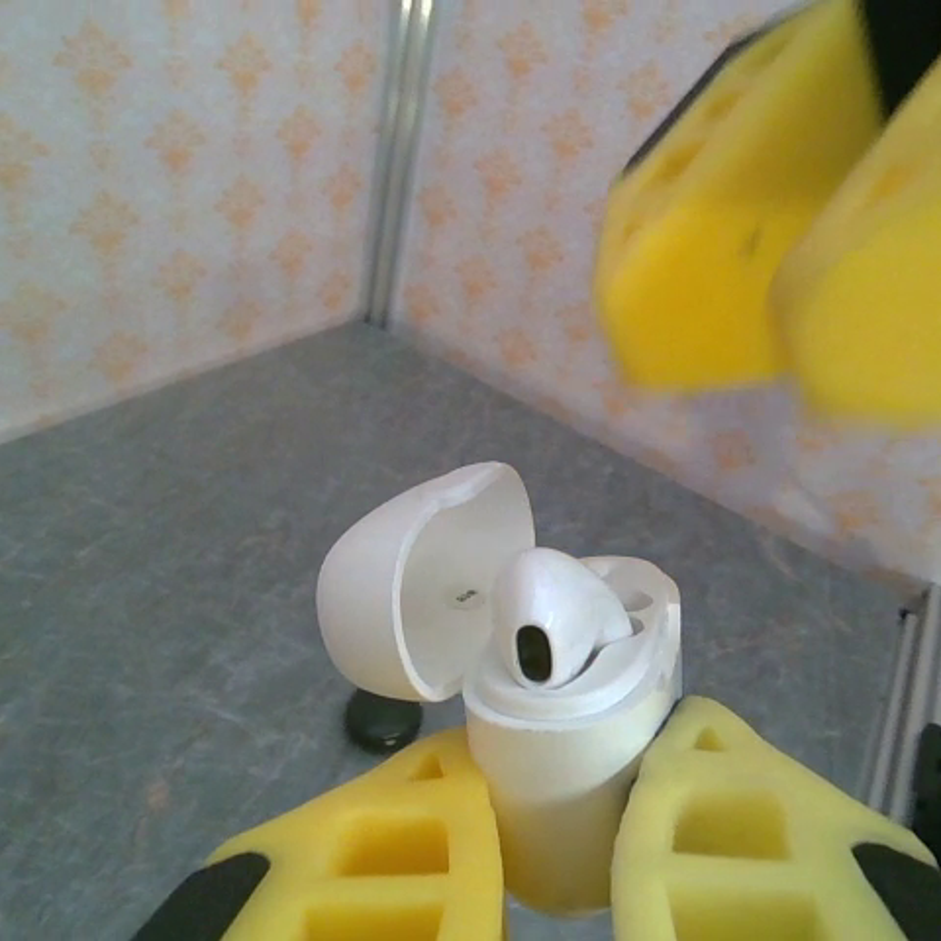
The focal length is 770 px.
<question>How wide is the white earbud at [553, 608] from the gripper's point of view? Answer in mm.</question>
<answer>approximately 14 mm</answer>
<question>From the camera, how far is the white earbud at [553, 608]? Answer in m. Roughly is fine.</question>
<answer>approximately 0.08 m</answer>
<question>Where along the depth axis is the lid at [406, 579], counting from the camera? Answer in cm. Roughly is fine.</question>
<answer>approximately 8 cm</answer>
